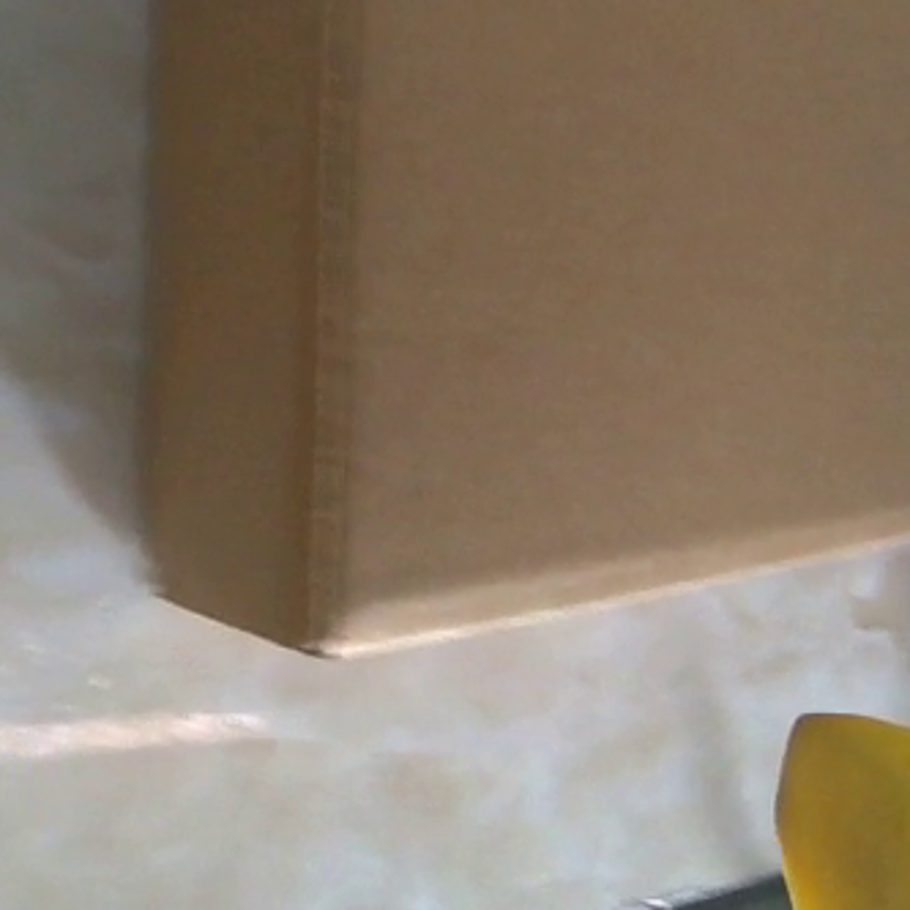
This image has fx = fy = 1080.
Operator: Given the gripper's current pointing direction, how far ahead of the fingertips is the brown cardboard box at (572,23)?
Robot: 82 millimeters.
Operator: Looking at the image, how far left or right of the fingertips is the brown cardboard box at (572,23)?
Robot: Right: 26 millimeters.
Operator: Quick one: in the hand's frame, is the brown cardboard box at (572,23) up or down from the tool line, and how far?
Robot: Up: 51 millimeters.
